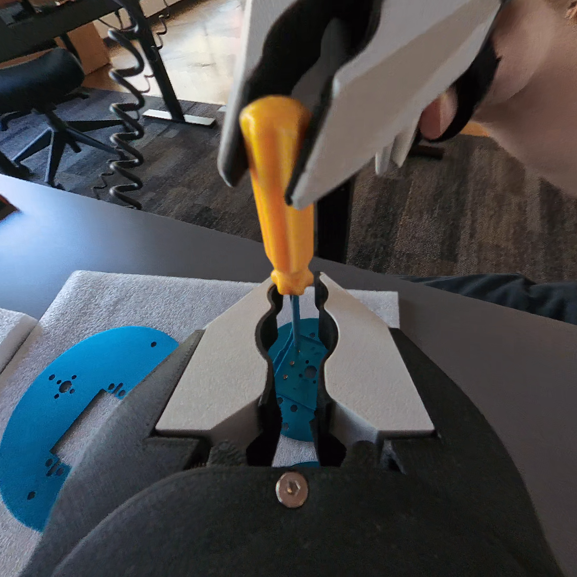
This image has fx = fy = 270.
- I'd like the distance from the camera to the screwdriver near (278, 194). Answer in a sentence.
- The z-distance from the camera to the screwdriver near (278, 194) is 7.7 centimetres.
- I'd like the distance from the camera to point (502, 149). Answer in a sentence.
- The z-distance from the camera to point (502, 149) is 144.1 centimetres.
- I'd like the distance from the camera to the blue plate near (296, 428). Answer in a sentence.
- The z-distance from the camera to the blue plate near (296, 428) is 15.6 centimetres.
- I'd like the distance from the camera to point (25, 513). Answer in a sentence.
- The z-distance from the camera to point (25, 513) is 15.0 centimetres.
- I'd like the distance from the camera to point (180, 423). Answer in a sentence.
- The z-distance from the camera to point (180, 423) is 6.5 centimetres.
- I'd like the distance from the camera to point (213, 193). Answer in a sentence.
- The z-distance from the camera to point (213, 193) is 146.9 centimetres.
